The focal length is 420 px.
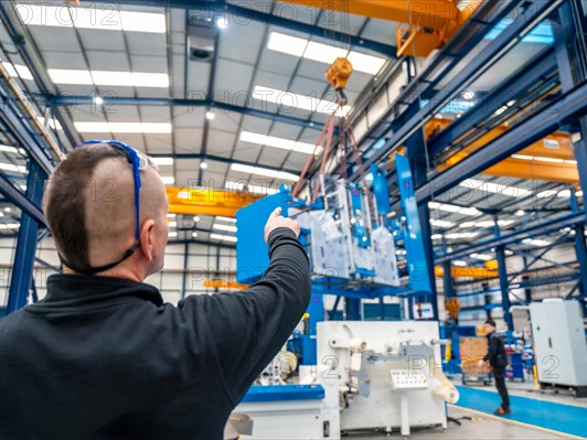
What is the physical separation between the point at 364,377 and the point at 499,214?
571 inches

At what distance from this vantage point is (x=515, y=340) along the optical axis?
12.1 metres

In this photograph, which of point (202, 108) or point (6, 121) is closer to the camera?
point (6, 121)

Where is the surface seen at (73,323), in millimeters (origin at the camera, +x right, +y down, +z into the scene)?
(-344, 162, 654)

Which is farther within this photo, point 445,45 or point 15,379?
point 445,45

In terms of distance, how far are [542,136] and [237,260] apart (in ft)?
14.3

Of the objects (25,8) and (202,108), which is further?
(202,108)

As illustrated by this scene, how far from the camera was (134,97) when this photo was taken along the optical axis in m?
10.9

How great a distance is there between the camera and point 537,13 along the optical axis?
198 inches

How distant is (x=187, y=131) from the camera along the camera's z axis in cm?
1296

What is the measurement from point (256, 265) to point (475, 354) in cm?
1025

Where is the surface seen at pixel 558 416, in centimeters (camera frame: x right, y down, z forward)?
(373, 276, 586)

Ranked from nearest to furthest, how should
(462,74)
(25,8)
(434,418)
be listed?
(434,418)
(462,74)
(25,8)

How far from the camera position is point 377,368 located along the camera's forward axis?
498 cm

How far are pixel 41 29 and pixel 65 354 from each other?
984cm

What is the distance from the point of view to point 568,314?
8292 millimetres

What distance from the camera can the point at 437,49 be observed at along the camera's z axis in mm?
6909

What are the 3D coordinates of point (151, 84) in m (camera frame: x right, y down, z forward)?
(-3.53, -3.38, 10.40)

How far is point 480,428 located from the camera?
511 centimetres

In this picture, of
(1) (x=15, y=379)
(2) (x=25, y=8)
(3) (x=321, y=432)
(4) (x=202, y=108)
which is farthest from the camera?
(4) (x=202, y=108)

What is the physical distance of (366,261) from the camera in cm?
442

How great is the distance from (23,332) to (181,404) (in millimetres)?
265

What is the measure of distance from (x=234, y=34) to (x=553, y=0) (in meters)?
5.87
